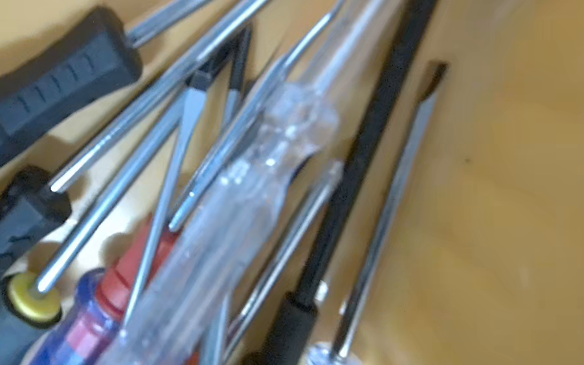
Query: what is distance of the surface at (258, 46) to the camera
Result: Roughly 10 cm.
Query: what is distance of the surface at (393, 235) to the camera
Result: Roughly 13 cm.
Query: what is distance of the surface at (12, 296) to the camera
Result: Roughly 10 cm.
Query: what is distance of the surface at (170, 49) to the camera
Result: Roughly 10 cm.
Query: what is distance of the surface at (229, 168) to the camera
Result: Roughly 10 cm.
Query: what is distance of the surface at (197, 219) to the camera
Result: Roughly 9 cm.
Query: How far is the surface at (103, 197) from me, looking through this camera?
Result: Roughly 10 cm.
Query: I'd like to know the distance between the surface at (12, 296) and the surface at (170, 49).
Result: Roughly 7 cm.
